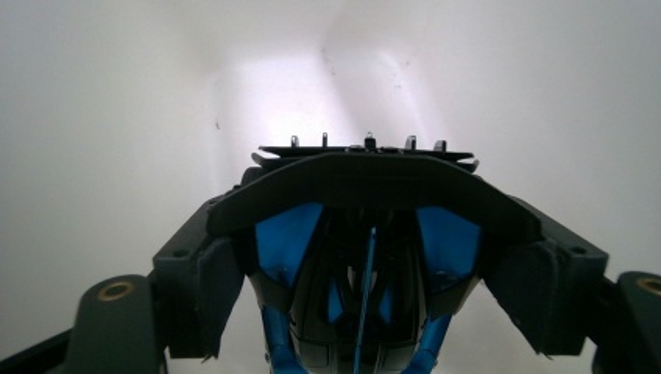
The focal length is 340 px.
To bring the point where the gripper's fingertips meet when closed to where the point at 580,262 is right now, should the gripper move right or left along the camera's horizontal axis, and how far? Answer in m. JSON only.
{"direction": "right", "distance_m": 0.039}

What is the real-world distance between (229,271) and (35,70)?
0.876 ft

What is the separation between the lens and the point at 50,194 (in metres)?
0.21

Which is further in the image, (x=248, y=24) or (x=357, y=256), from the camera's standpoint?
(x=248, y=24)

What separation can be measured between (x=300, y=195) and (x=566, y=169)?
0.791 ft

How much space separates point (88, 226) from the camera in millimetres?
209

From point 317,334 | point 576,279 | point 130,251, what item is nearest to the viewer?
point 576,279

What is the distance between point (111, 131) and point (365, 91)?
0.598 feet

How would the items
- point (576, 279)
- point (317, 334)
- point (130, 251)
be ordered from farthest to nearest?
point (130, 251) → point (317, 334) → point (576, 279)

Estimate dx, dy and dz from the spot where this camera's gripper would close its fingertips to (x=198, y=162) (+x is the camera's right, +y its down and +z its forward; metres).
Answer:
(-0.097, -0.023, 0.116)

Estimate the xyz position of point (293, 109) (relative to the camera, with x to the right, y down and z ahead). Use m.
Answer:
(-0.026, -0.056, 0.248)

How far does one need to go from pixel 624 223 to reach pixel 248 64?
0.955 ft

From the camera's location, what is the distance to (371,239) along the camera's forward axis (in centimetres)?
8.3

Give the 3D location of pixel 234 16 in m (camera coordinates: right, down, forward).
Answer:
(-0.077, -0.137, 0.272)

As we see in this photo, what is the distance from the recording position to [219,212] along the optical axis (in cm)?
7.5

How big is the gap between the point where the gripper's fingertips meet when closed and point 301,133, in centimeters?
14.1

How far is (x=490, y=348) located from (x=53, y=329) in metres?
0.25

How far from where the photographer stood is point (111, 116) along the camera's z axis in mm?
234

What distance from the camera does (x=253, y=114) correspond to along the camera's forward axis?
0.24 m

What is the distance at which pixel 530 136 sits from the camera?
241 mm

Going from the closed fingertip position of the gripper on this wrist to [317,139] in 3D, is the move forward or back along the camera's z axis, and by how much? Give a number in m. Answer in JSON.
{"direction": "forward", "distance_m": 0.130}

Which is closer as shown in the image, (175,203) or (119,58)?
(175,203)

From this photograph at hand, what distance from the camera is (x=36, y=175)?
216 mm

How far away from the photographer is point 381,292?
0.283 feet

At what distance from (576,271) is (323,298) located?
0.06m

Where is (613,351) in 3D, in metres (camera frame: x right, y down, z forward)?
(0.051, 0.030, 0.061)

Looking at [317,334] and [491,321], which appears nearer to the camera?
[317,334]
